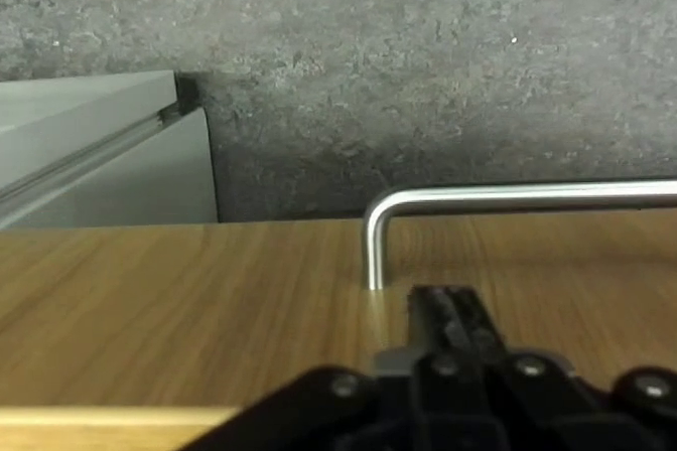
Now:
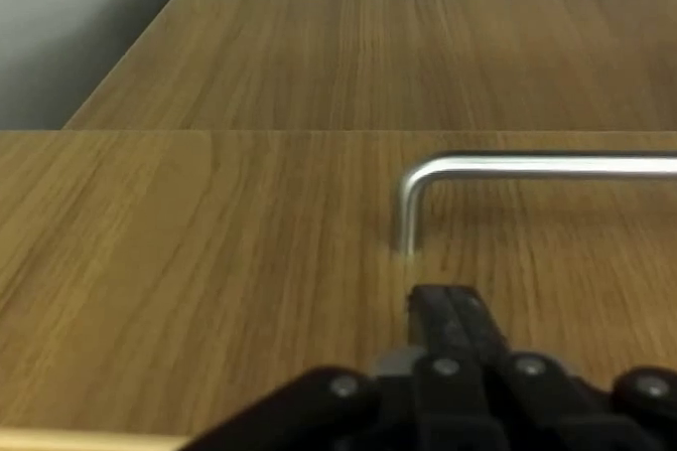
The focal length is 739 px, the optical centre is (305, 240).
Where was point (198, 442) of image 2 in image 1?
on the gripper
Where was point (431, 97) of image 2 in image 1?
hidden
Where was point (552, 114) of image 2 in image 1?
hidden
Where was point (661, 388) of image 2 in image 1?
on the gripper
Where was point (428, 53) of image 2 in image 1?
hidden
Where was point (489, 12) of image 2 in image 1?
hidden
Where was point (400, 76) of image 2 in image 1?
hidden
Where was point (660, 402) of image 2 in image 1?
on the gripper
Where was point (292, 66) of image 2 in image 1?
hidden
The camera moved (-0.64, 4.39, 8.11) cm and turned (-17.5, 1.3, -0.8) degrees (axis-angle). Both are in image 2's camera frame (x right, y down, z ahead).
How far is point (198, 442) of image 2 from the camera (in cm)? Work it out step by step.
Match in image 1: it moves with the camera, so can't triangulate
Estimated depth: about 10.7 cm
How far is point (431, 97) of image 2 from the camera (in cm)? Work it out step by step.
Match in image 1: hidden, so can't triangulate
Estimated depth: about 38.8 cm
